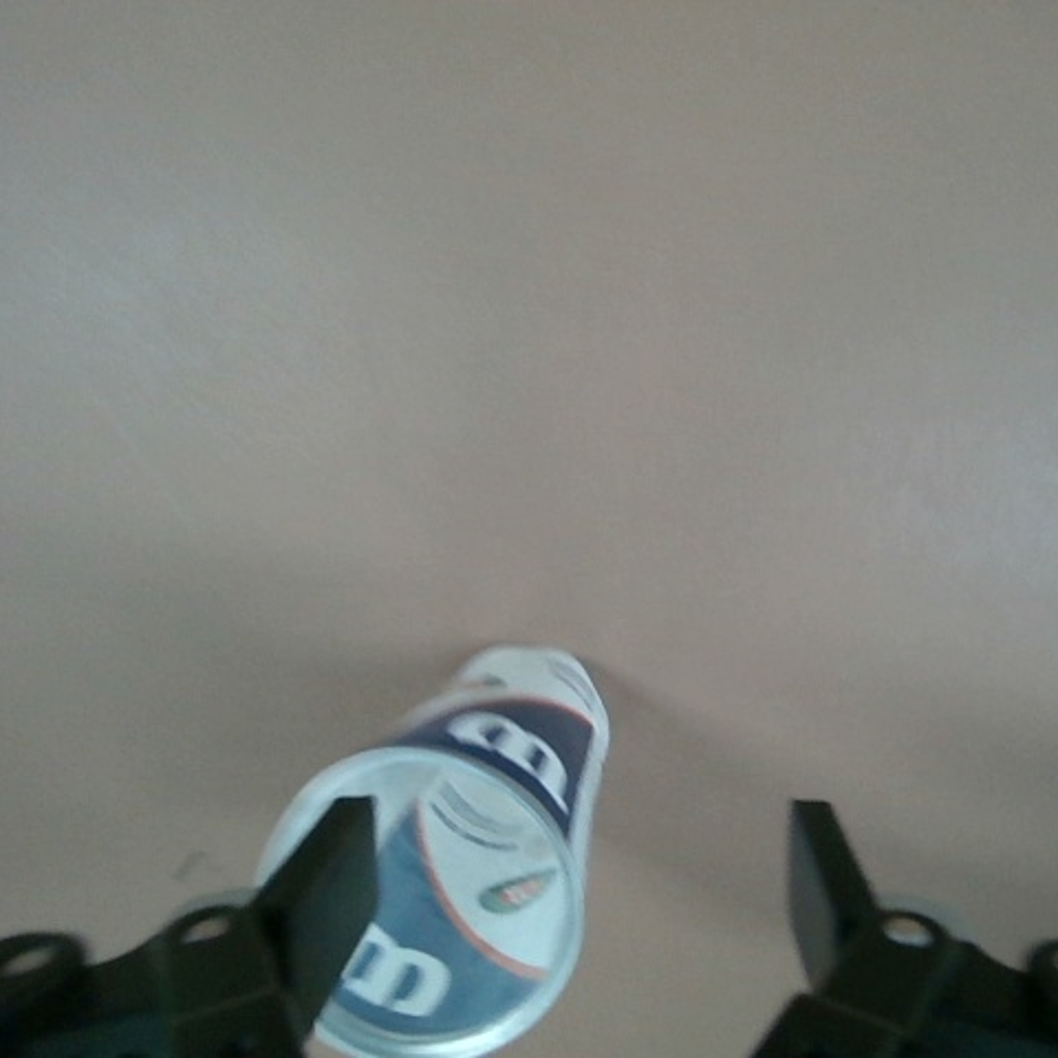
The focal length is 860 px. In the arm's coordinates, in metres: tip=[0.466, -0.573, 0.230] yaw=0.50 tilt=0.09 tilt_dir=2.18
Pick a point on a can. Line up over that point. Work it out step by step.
Can: pixel (483, 787)
Where the gripper would land: (619, 671)
Error right in the picture: about -0.027 m
Error up in the picture: about 0.002 m
Picture right, in the arm's axes = (cos(yaw), sin(yaw)) = (cos(0.50), sin(0.50)) = (0.878, 0.479)
Picture up, in the arm's axes = (-sin(yaw), cos(yaw)) = (-0.479, 0.878)
Move = error right * picture right + error up * picture up = -0.027 * (0.878, 0.479) + 0.002 * (-0.479, 0.878) = (-0.025, -0.011) m
Goal = tip + move = (0.466, -0.573) + (-0.025, -0.011) = (0.441, -0.584) m
Distance to move = sqrt((-0.025)^2 + (-0.011)^2) = 0.027 m
Lined up before moving (within 0.02 m)? 0.027 >= 0.02, so no
